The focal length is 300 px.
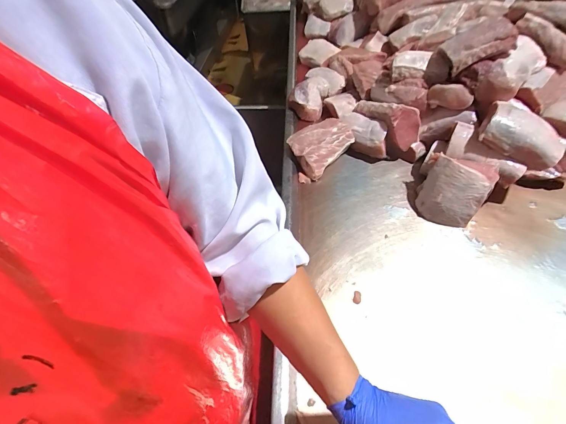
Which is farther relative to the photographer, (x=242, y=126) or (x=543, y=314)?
(x=543, y=314)

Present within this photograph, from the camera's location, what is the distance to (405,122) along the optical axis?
0.79 metres

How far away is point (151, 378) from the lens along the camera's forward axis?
0.21 m

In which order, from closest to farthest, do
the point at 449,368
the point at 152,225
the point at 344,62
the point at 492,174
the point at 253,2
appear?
the point at 152,225 → the point at 449,368 → the point at 492,174 → the point at 344,62 → the point at 253,2

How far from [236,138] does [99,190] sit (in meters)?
0.18

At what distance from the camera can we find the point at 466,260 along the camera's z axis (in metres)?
0.65

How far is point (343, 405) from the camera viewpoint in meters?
0.28

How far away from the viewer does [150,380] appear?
0.21 meters

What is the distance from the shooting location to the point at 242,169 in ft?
1.07

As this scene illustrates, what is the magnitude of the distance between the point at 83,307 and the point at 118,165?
0.09 m

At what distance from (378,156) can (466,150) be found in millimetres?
211

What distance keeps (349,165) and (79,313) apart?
763 millimetres

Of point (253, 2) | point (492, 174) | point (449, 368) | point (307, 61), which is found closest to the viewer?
point (449, 368)

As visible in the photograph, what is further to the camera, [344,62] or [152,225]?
[344,62]

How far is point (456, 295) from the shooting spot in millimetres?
603

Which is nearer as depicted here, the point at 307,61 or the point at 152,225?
the point at 152,225

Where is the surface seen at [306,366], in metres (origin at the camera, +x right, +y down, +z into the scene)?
(0.024, 0.158, 0.307)

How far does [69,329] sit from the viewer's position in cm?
16.8

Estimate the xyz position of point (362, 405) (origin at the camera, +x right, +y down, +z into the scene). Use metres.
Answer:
(0.071, 0.175, 0.271)

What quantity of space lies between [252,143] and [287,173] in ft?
1.50

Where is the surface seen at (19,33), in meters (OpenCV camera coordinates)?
(-0.134, -0.091, 0.153)

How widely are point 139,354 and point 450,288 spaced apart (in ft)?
1.98

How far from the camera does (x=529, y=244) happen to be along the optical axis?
68.0 cm
